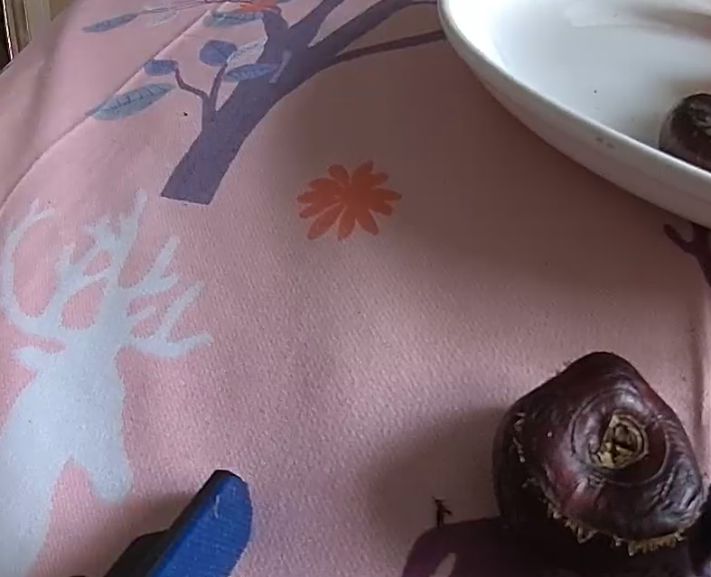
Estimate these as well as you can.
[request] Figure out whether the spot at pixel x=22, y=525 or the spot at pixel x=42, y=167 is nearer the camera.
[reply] the spot at pixel x=22, y=525
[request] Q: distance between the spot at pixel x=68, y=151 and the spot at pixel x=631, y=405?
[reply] 0.238 meters
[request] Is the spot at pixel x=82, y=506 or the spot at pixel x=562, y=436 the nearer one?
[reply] the spot at pixel x=562, y=436
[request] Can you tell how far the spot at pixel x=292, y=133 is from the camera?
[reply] 0.203 meters
